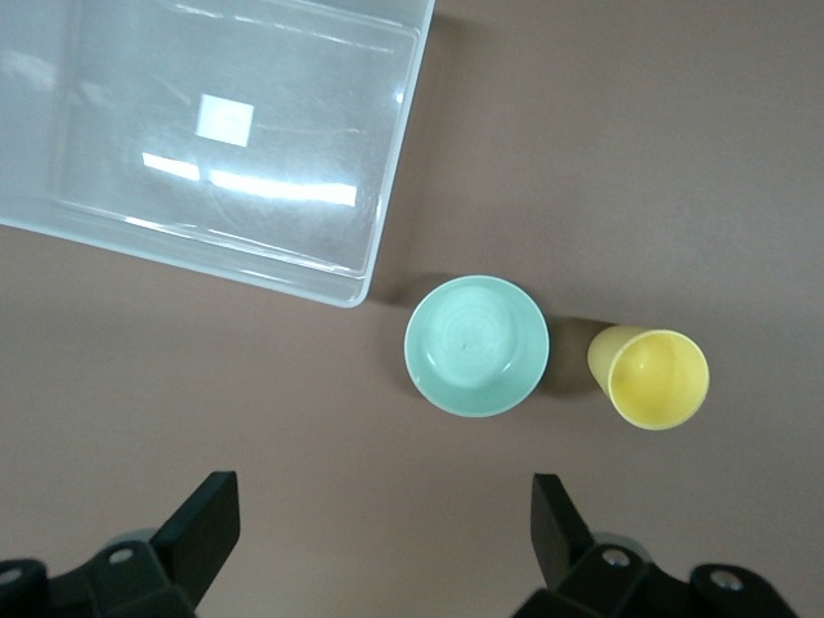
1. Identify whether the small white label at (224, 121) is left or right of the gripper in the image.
Left.
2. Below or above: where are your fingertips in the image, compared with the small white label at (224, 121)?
Below.
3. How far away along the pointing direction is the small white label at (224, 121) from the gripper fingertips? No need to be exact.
0.28 m.
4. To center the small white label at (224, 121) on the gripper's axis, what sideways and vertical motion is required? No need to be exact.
0.16 m left; 0.21 m up.
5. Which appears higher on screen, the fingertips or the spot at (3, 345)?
The spot at (3, 345).
